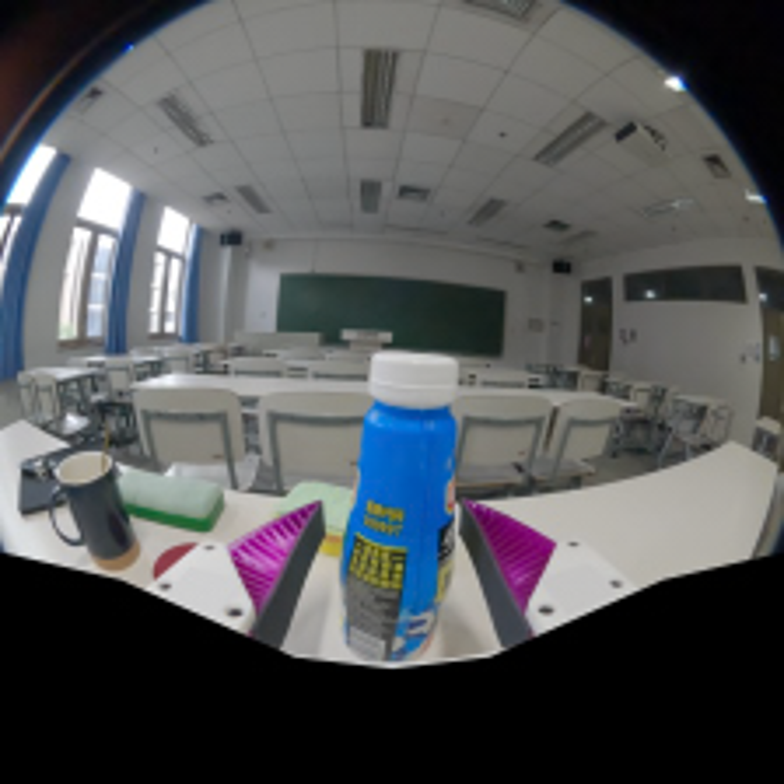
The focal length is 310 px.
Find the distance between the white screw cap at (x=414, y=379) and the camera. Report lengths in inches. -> 4.6 in.
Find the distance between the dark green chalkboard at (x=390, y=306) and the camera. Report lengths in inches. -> 225.4 in.
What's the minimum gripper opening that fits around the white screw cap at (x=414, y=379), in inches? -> 0.8 in.
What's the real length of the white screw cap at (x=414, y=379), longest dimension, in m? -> 0.034 m.
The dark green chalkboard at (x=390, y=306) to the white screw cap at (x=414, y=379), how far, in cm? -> 583.6 cm.
